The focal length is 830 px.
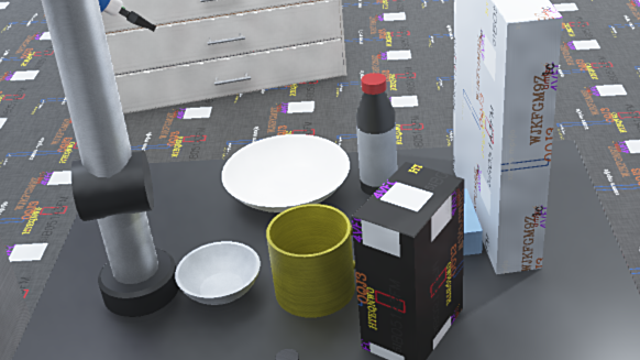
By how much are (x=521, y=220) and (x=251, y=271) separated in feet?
0.997

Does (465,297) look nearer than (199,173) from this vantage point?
Yes

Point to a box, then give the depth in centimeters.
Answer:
(409, 263), 74.0 centimeters

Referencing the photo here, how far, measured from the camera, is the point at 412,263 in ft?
2.418

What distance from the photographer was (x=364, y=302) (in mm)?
805

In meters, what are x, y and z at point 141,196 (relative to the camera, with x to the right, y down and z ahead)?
(-0.177, 0.016, 0.839)

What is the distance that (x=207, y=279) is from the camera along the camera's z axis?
951 mm

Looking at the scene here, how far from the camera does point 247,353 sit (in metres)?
0.857

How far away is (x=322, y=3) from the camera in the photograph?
2.506 meters

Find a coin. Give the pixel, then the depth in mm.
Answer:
[287,358], 844 mm

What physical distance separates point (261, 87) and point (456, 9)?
5.591ft

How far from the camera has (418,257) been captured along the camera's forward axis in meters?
0.739

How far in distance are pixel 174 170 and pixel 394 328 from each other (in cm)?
46.7

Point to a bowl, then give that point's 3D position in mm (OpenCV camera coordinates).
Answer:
(285, 172), at (-46, -10, 1114)

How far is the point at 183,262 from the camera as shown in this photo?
938 millimetres

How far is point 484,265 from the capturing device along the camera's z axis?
3.060ft

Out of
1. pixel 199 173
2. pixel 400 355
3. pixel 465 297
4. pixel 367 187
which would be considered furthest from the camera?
pixel 199 173

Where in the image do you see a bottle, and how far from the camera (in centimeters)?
(375, 133), 100.5 centimeters

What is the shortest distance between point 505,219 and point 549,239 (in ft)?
0.374

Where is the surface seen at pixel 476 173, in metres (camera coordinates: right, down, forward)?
(0.181, -0.007, 0.953)

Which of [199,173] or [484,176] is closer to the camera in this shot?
[484,176]
